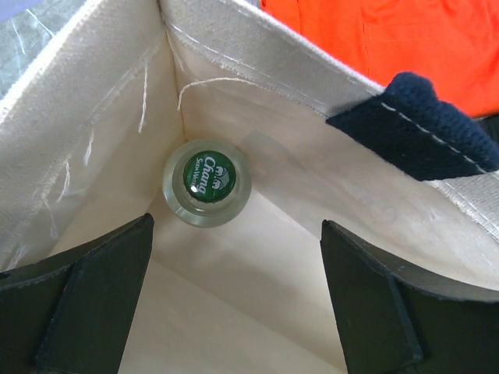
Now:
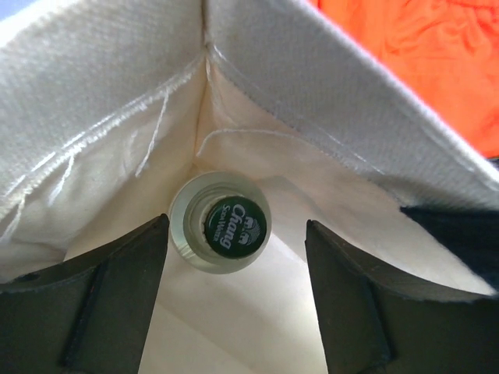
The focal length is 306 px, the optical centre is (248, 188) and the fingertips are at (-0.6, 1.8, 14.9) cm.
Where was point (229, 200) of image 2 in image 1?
[201, 153]
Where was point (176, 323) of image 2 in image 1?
[182, 282]
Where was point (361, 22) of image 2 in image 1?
out of view
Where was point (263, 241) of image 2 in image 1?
[234, 186]
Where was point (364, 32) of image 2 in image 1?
[340, 1]
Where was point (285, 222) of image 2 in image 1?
[272, 184]
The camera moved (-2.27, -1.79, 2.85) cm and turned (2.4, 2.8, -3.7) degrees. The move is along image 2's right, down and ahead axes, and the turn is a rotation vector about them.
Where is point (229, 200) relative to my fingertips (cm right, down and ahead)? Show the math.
Same point in image 1: (201, 153)
Lens distortion: small
Corrected for the turn = (201, 153) rotated by (-2.4, -2.8, 3.7) degrees = (188, 162)
Parallax in x = 188 - 229 = -41 px
Pixels from centre = 188 - 248 = -60 px
Depth = (focal length × move right - pixels from centre × move ahead) / parallax = (306 × (-2.27) - (-60) × 2.85) / (-41) = (-694.62 - (-171)) / (-41) = -523.62 / (-41) = 12.8 cm
Right of the camera = (x - centre x) × depth / focal length = (229 - 248) × 12.8 / 306 = -0.8 cm
Down from the camera = (y - centre y) × depth / focal length = (200 - 188) × 12.8 / 306 = 0.5 cm
Offset = (right, down, depth) - fingertips = (-0.8, 0.5, 12.8) - (-0.6, 1.8, 14.9) = (-0.2, -1.3, -2.1) cm
Would the fingertips close on that exact spot? no
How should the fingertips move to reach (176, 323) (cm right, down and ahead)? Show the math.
Same point in image 1: (182, 282)
Lens distortion: small
Corrected for the turn = (182, 282) rotated by (-2.4, -2.8, 3.7) degrees = (159, 292)
Parallax in y = 292 - 323 = -31 px
Pixels from centre = 292 - 188 = 104 px
Depth = (focal length × move down - pixels from centre × move ahead) / parallax = (306 × (-1.79) - 104 × 2.85) / (-31) = (-547.74 - 296.4) / (-31) = -844.14 / (-31) = 27.2 cm
Right of the camera = (x - centre x) × depth / focal length = (176 - 248) × 27.2 / 306 = -6.4 cm
Down from the camera = (y - centre y) × depth / focal length = (323 - 188) × 27.2 / 306 = 12.0 cm
Offset = (right, down, depth) - fingertips = (-6.4, 12.0, 27.2) - (-0.6, 1.8, 14.9) = (-5.8, 10.2, 12.3) cm
Would the fingertips close on that exact spot? no
